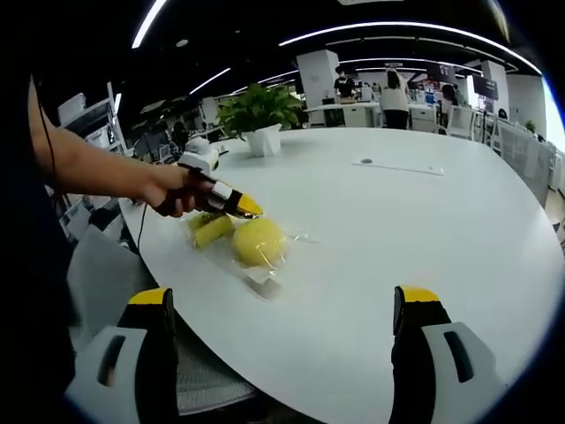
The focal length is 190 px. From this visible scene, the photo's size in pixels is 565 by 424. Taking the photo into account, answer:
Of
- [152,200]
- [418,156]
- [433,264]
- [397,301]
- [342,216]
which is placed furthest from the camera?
[418,156]

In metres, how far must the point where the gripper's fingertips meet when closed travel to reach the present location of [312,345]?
0.106

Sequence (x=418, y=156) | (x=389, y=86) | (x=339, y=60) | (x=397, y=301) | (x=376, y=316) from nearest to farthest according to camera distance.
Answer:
(x=397, y=301)
(x=376, y=316)
(x=418, y=156)
(x=389, y=86)
(x=339, y=60)

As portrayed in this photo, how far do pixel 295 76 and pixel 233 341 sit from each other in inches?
253.38

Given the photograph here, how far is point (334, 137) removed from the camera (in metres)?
0.865

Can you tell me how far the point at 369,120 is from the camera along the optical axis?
2.726m

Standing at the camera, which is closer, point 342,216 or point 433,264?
point 433,264

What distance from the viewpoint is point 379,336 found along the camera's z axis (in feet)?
0.495

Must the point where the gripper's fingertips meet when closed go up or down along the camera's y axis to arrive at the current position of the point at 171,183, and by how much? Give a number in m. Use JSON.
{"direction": "up", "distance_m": 0.098}

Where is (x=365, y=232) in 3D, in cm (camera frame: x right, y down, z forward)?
(13.9, 4.1, 29.3)

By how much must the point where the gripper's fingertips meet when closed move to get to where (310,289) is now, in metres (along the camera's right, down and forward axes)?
(0.024, 0.053, 0.104)

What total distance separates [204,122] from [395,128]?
17.860 ft

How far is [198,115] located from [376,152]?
6.379 m

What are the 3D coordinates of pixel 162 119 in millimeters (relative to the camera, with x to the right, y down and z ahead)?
(-3905, -2863, 4564)

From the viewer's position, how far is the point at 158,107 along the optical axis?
4316 millimetres

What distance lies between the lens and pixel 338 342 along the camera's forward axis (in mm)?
160

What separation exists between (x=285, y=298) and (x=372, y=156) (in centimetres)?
53.6

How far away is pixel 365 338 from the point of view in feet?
0.505

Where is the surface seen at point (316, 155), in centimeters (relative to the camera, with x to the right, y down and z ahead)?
(12.2, -20.2, 67.8)

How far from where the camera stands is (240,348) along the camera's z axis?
0.174 m

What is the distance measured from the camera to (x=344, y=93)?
3.391 m

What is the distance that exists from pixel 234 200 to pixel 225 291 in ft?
0.508

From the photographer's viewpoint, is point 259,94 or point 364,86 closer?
point 259,94

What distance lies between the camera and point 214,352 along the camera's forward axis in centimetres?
17.1

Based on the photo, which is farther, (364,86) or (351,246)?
(364,86)

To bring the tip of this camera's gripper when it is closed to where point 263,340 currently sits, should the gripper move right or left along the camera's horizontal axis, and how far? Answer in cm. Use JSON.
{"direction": "left", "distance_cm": 3.6}

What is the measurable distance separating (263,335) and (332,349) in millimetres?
84
